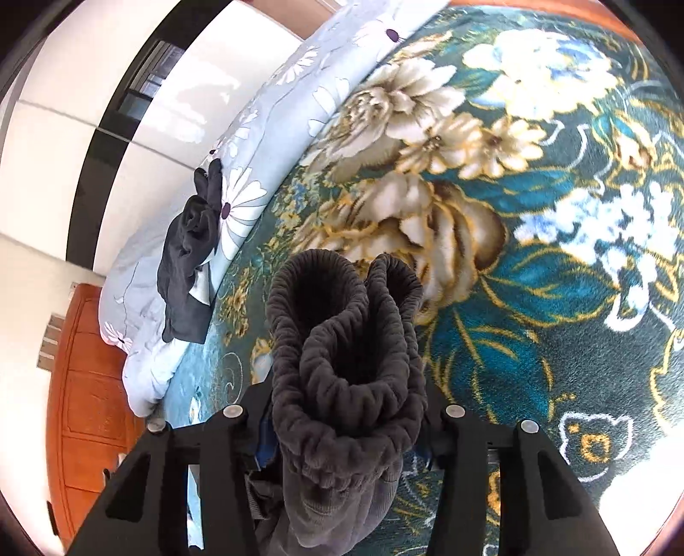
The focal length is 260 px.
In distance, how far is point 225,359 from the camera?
0.390 metres

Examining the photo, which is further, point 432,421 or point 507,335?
point 507,335

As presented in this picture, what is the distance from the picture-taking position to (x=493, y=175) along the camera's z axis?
0.162 meters

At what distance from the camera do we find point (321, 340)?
3.31 inches

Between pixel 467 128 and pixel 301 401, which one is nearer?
pixel 301 401

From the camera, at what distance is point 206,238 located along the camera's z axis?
0.437 metres

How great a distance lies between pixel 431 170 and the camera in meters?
0.206

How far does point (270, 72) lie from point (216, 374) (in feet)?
4.838

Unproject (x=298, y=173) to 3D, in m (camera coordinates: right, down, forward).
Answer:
(-0.066, -0.187, 0.377)

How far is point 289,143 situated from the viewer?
36.5 centimetres

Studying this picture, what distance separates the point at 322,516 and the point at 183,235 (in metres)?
0.555

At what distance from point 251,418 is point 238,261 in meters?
0.412

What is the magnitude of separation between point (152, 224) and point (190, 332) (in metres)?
0.808

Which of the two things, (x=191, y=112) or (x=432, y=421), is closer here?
(x=432, y=421)

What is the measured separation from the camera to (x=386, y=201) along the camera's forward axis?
0.235 metres

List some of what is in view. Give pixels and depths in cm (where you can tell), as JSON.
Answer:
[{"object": "elastic waistband", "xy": [342, 342], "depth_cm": 8.9}, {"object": "orange wooden cabinet", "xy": [85, 406]}]

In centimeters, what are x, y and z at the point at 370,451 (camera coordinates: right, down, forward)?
(0.9, 4.5, 6.4)

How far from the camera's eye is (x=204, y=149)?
1.205m
